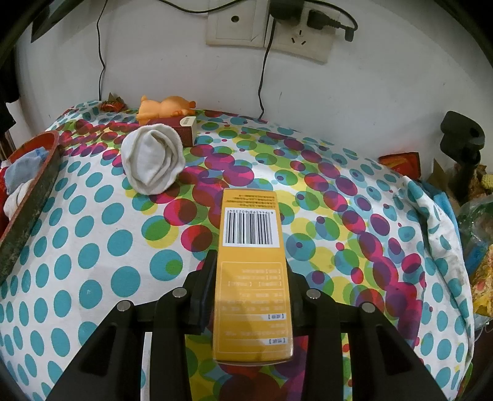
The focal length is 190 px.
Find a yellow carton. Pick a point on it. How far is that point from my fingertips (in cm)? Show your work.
Where the fingertips would meet: pixel (247, 262), depth ≈ 12.9 cm
Yellow carton: pixel (252, 307), depth ≈ 6.4 cm
Ahead = object depth - fingertip depth = 6.4 - 12.9 = -6.5 cm
Right of the fingertips ≈ 0.1 cm
Down from the fingertips ≈ 0.0 cm
Straight-line distance = √(ahead² + right² + down²) = √((-6.5)² + 0.1² + 0.0²) = 6.5 cm
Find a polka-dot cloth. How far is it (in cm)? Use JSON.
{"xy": [363, 233], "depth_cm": 15.5}
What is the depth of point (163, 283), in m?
0.112
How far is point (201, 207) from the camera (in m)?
0.156
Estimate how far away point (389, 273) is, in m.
0.129
